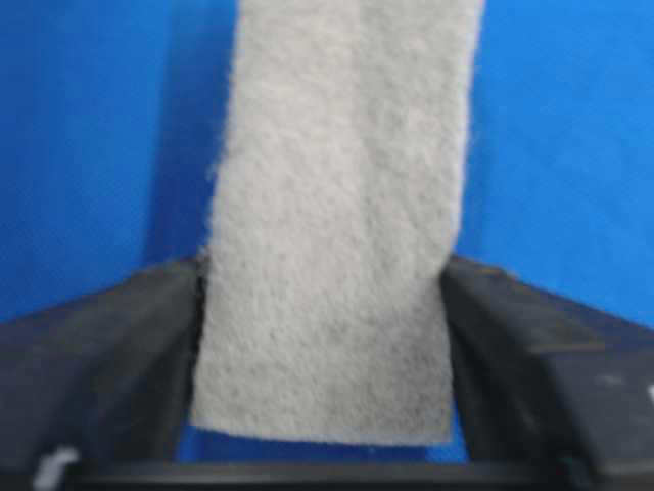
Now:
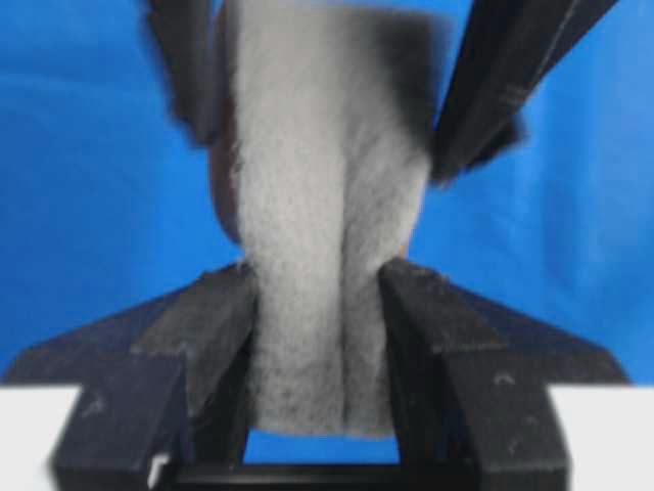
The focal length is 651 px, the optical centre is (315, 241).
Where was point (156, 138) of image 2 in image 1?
out of view
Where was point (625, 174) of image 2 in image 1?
out of view
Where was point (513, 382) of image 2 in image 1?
on the gripper
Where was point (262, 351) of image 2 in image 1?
moved
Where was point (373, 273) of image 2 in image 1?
moved
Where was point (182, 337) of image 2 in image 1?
on the gripper
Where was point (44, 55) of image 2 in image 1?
out of view
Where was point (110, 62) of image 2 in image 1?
out of view
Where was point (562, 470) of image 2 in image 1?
on the gripper
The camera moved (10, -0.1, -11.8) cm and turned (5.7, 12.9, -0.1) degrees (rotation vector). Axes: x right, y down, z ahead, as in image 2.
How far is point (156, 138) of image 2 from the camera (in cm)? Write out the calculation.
Match in image 1: out of view, so can't triangulate
Depth by eye ≈ 27.4 cm
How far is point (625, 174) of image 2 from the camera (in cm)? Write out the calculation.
Match in image 1: out of view, so can't triangulate
Depth by eye ≈ 28.1 cm
